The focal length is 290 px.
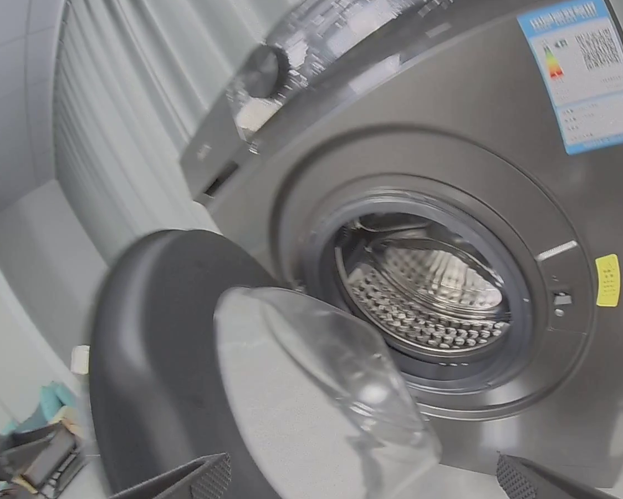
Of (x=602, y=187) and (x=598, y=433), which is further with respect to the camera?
(x=598, y=433)

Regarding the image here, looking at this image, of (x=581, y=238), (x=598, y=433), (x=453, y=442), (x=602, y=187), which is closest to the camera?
(x=602, y=187)

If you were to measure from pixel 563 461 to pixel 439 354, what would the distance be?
0.29 meters

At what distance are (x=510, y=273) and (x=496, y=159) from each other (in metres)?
0.11

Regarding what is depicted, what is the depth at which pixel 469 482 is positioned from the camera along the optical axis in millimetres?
426

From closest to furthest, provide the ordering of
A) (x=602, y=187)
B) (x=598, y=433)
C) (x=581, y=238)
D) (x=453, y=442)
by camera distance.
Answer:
1. (x=602, y=187)
2. (x=581, y=238)
3. (x=598, y=433)
4. (x=453, y=442)

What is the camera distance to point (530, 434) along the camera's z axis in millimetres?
296

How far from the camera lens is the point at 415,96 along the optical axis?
0.23m

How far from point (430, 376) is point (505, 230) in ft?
0.92

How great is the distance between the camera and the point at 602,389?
202mm

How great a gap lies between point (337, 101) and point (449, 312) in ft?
1.64

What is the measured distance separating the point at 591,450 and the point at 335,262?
1.659 ft

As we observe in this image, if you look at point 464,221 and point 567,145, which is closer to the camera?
point 567,145

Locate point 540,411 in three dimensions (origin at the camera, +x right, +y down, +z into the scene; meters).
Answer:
(0.309, 0.208, 0.272)

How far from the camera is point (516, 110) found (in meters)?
0.18

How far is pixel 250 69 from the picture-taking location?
1.019 ft

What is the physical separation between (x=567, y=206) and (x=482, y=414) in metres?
0.34

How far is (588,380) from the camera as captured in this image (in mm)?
213

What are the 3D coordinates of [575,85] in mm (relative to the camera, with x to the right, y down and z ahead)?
(178, -131, 145)

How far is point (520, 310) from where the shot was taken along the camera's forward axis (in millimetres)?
252

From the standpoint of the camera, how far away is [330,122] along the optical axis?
11.55 inches

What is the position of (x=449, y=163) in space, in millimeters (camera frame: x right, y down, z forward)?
(121, -82, 243)
